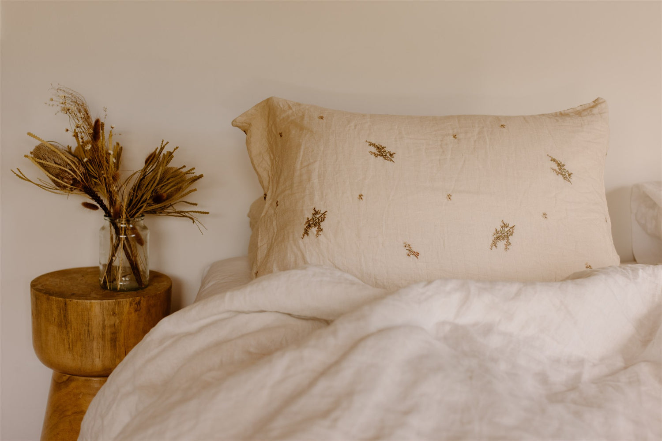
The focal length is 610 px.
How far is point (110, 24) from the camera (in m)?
1.440
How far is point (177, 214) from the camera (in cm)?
146.7
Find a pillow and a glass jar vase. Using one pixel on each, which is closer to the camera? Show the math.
Pillow: pixel (431, 192), depth ≈ 109.5 cm
Glass jar vase: pixel (124, 254), depth ≈ 132.4 cm
Comparison: 109.5 < 132.4
Closer to the camera: pillow
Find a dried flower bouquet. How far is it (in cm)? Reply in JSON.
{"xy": [109, 185], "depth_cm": 130.7}
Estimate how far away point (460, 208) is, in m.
1.090
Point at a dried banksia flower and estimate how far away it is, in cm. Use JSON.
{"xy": [58, 165], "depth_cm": 127.1}
